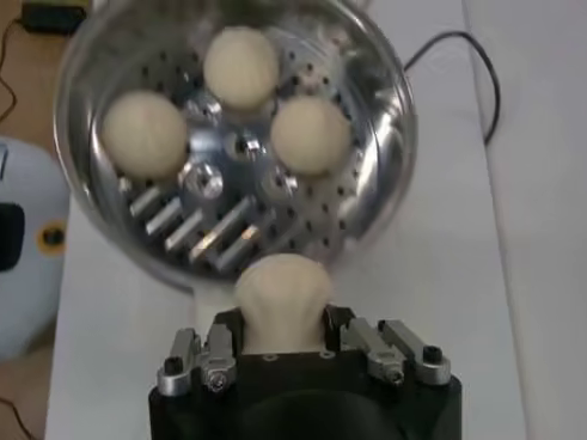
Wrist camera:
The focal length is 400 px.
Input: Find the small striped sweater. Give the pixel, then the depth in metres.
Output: No small striped sweater in view, so I can't say.
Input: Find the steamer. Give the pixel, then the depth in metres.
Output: (x=396, y=102), 0.363 m
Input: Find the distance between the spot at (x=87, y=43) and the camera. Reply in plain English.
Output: 0.312 m from the camera.
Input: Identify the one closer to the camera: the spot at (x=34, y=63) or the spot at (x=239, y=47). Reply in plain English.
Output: The spot at (x=239, y=47) is in front.
